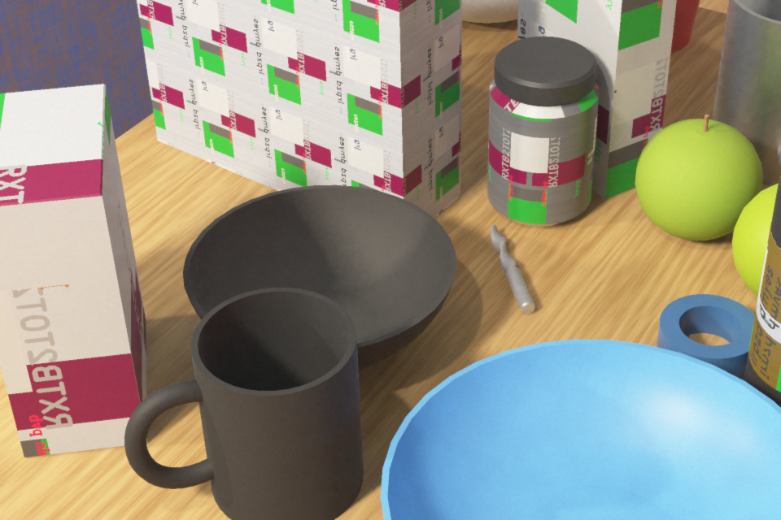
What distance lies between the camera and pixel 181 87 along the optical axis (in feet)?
2.858

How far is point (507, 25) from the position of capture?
1030 mm

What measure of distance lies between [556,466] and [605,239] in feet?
0.634

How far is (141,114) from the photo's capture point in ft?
4.478

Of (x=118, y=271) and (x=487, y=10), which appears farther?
(x=487, y=10)

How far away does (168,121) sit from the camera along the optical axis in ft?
2.943

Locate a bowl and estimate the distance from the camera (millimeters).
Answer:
(331, 258), 793 millimeters

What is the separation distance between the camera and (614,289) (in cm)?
78.3

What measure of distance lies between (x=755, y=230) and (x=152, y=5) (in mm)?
380

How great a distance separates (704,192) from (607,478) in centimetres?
19.2

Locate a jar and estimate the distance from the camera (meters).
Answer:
(542, 130), 0.783 meters

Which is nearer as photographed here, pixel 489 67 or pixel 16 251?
pixel 16 251

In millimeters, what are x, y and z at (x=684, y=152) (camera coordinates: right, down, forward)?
(164, -60, 779)

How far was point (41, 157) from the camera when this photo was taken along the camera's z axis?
2.057 feet

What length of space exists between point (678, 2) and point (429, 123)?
0.859 ft

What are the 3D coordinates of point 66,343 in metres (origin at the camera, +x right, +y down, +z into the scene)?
(-0.150, 0.039, 0.649)

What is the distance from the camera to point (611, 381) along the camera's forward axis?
68.0 cm

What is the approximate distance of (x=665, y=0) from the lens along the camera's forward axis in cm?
78.7

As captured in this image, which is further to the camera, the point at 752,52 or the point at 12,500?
the point at 752,52
